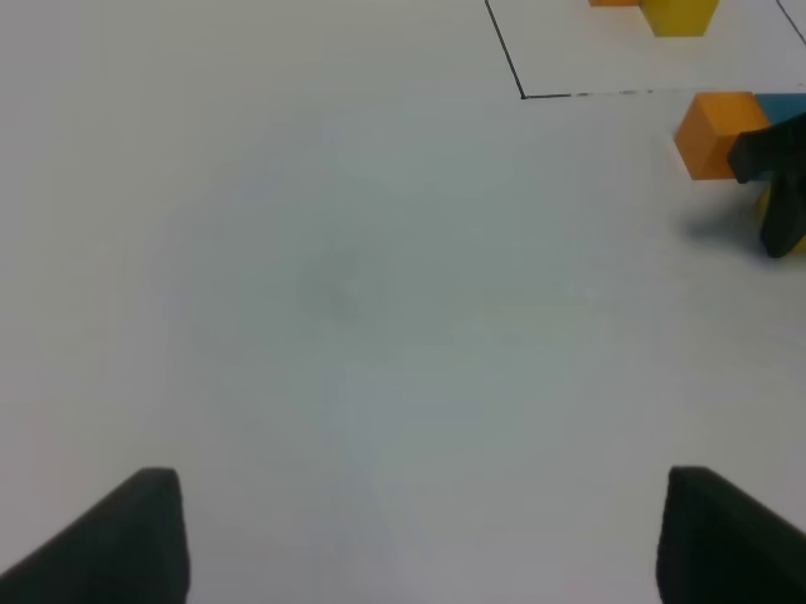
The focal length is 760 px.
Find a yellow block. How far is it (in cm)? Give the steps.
Location: (668, 19)
Opposite edges: (646, 18), (710, 18)
Size in the image = 710 − 646 = 64 px
Real size ≈ 4.6 cm
Distance from the camera = focal length × real size ÷ size in the image = 760 × 4.6 ÷ 64 = 54.6 cm
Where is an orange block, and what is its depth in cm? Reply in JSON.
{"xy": [718, 116], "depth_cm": 47.4}
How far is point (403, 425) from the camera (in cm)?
37.0
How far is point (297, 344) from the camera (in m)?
0.394
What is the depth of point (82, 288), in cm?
40.4
